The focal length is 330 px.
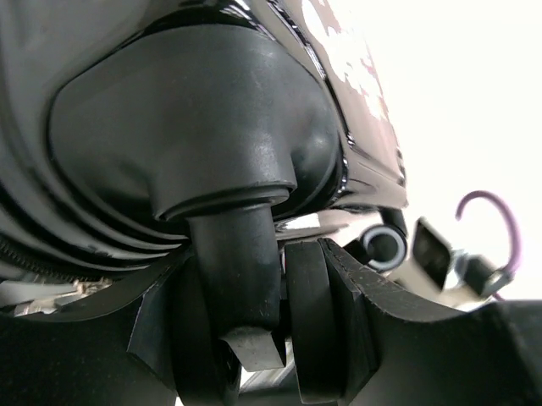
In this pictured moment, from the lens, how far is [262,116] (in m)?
0.093

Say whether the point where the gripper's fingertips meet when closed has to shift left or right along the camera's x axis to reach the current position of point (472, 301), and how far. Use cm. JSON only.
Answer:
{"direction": "right", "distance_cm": 14.3}

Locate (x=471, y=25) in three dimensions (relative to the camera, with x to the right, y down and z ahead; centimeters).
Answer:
(39.7, -35.9, 62.8)

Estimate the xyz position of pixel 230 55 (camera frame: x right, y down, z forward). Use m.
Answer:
(-0.010, -0.041, 0.088)

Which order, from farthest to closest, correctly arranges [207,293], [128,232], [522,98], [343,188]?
1. [522,98]
2. [343,188]
3. [128,232]
4. [207,293]

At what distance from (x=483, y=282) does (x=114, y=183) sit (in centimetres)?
22.4

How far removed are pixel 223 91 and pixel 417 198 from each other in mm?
686

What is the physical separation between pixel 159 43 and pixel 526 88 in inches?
29.13

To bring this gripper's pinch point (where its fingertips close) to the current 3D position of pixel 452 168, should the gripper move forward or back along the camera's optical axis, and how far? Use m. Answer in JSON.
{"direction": "forward", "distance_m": 0.507}

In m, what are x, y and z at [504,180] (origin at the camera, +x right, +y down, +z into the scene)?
(0.451, -0.054, 0.616)

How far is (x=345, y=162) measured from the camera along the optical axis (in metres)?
0.159

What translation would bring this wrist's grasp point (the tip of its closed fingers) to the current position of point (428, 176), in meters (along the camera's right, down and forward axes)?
(0.339, -0.084, 0.528)

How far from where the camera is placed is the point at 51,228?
0.111 metres

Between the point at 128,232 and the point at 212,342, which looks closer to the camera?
the point at 212,342

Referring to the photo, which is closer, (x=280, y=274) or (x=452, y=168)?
(x=280, y=274)

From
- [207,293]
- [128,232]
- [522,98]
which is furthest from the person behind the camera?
[522,98]

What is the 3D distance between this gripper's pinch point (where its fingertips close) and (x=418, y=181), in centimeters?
63.1

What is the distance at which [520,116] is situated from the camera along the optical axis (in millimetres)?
600

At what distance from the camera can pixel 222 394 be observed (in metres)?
0.096

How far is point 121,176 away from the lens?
0.099m

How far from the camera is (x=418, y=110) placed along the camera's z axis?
68.0cm

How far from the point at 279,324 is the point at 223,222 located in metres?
0.034

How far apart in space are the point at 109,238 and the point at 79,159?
0.036 meters

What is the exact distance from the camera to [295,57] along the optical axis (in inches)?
4.32

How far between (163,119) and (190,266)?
44 mm

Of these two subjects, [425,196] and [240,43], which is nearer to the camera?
[240,43]

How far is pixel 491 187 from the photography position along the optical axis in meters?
0.626
